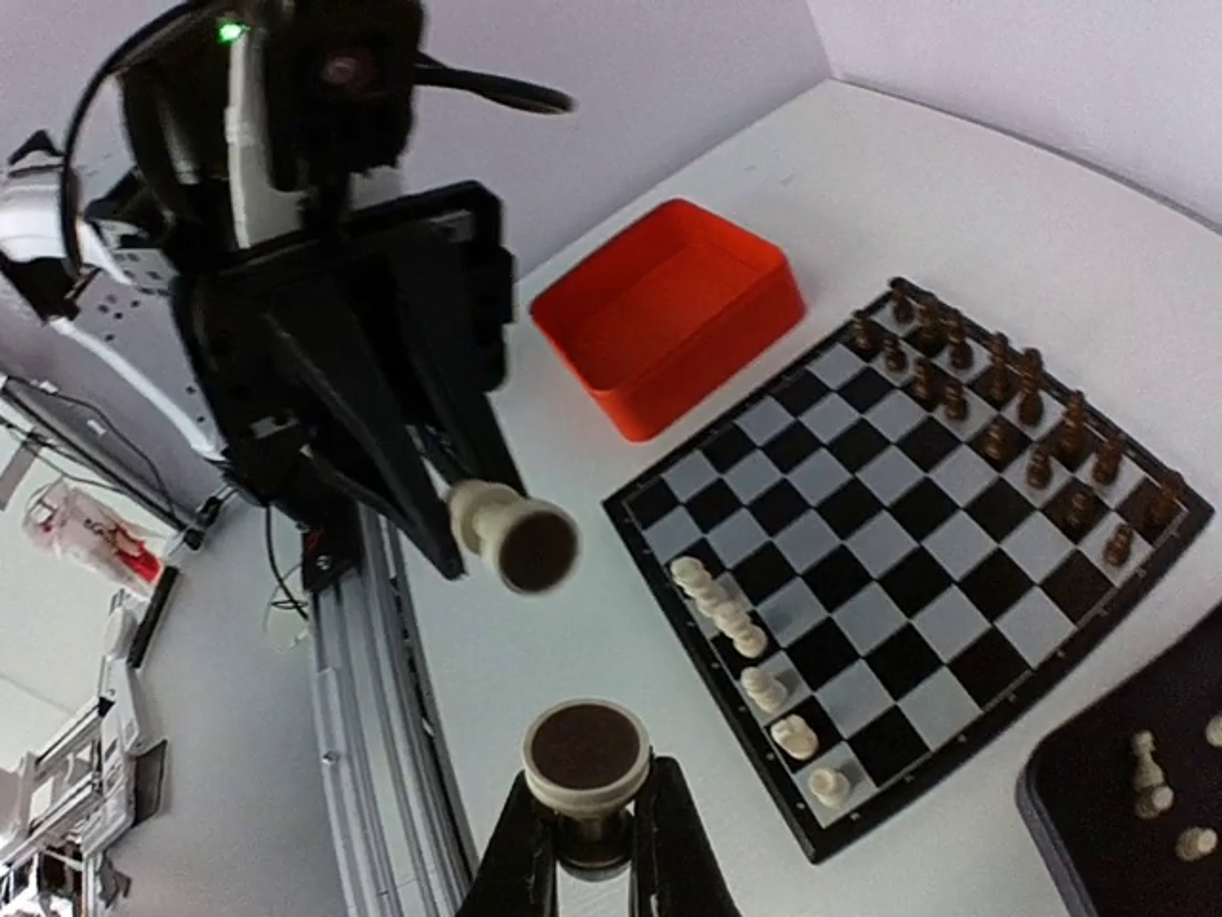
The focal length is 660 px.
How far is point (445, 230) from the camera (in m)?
0.17
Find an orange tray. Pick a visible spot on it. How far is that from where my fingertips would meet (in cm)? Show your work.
Where the fingertips would meet: at (593, 794), depth ~ 9.3 cm
Orange tray: at (680, 300), depth ~ 57.9 cm
Ahead = object depth - fingertip depth = 57.9 - 9.3 = 48.6 cm
Right of the fingertips ~ 7.6 cm
Down from the fingertips ~ -19.6 cm
Straight-line distance = sqrt(ahead**2 + right**2 + down**2) = sqrt(48.6**2 + 7.6**2 + (-19.6)**2) = 53.0 cm
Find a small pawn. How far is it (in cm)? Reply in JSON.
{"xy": [760, 686], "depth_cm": 31.9}
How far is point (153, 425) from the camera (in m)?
0.70
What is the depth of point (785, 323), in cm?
48.9
